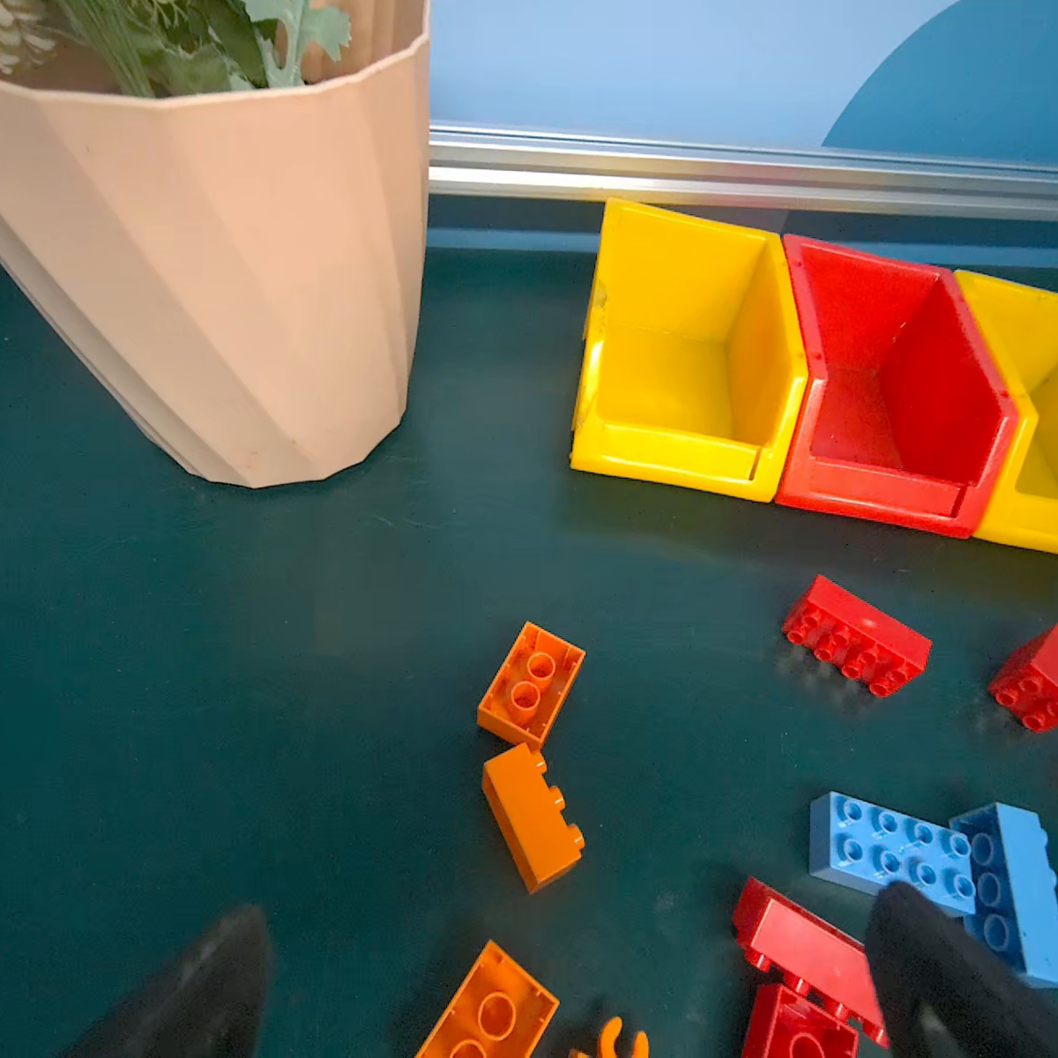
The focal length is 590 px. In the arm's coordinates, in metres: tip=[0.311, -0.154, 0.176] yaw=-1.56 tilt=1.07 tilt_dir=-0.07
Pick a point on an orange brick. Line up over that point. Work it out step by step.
Orange brick: pixel (542, 839)
Going straight down, the gripper lands at: (485, 979)
Offset right in the picture ≈ 0.018 m
Offset up in the picture ≈ 0.043 m
Picture right, in the arm's axes = (cos(yaw), sin(yaw)) = (cos(-1.56), sin(-1.56)) = (0.011, -1.000)
Picture up, in the arm's axes = (-sin(yaw), cos(yaw)) = (1.000, 0.011)
Move = offset right · picture right + offset up · picture up = 0.018 · (0.011, -1.000) + 0.043 · (1.000, 0.011) = (0.043, -0.018) m
Target = tip + move = (0.311, -0.154) + (0.043, -0.018) = (0.354, -0.172) m
Length of the move = √(0.043² + (-0.018)²) = 0.047 m
Lined up before the move (within 0.02 m)? 0.047 ≥ 0.02, so no
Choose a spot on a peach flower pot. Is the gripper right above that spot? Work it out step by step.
Peach flower pot: pixel (207, 233)
Going straight down, the gripper lands at: (485, 979)
Offset right in the picture ≈ -0.114 m
Offset up in the picture ≈ 0.195 m
Picture right, in the arm's axes = (cos(yaw), sin(yaw)) = (cos(-1.56), sin(-1.56)) = (0.011, -1.000)
Picture up, in the arm's axes = (-sin(yaw), cos(yaw)) = (1.000, 0.011)
Move = offset right · picture right + offset up · picture up = -0.114 · (0.011, -1.000) + 0.195 · (1.000, 0.011) = (0.194, 0.116) m
Target = tip + move = (0.311, -0.154) + (0.194, 0.116) = (0.505, -0.038) m
Length of the move = √(0.194² + 0.116²) = 0.226 m
Lined up (within 0.02 m)? 0.226 ≥ 0.02, so no
